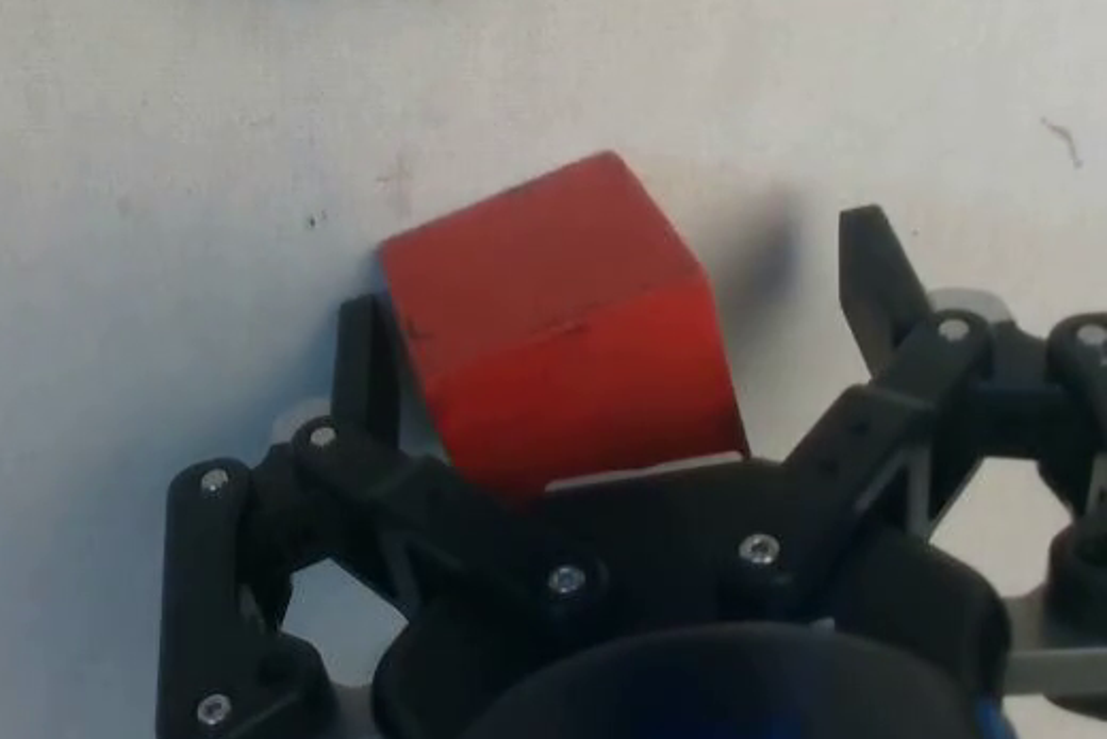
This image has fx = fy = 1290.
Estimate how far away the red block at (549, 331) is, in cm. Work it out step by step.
Actual size ≈ 4.8 cm
Opposite edges: (411, 365), (713, 292)
Apparent size = sqrt((713 - 411)^2 + (365 - 292)^2) = 311 px
Depth = focal length * actual size / apparent size = 1290 * 4.8 / 311 = 19.9 cm
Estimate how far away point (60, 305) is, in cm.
23.8
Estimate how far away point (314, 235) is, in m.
0.24
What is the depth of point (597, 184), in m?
0.23
